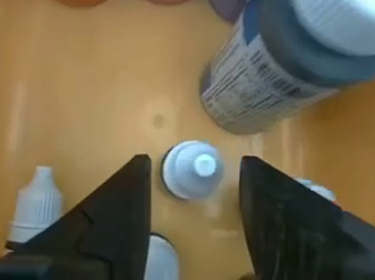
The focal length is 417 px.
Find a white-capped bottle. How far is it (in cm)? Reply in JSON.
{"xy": [192, 168], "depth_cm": 11.4}
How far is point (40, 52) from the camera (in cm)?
16.2
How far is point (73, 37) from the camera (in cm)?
16.4
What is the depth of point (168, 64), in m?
0.166
